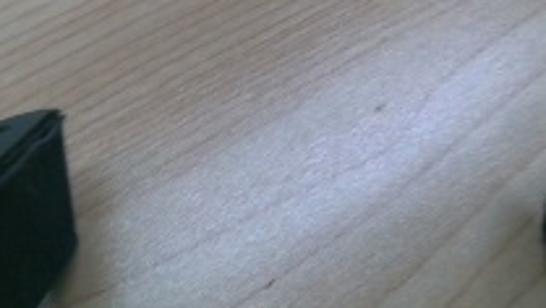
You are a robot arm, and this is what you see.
Estimate the camera's range to the spot at <529, 181>. Measure in inches. Tell me briefly.

The camera sees the spot at <529, 181> at a depth of 4.1 in.

Estimate the camera's range to the spot at <526, 204>. Measure in inches. Tell me briefly.

The camera sees the spot at <526, 204> at a depth of 4.1 in.

Estimate the camera's range to the spot at <312, 251>. Measure in inches. Tell me briefly.

The camera sees the spot at <312, 251> at a depth of 3.9 in.

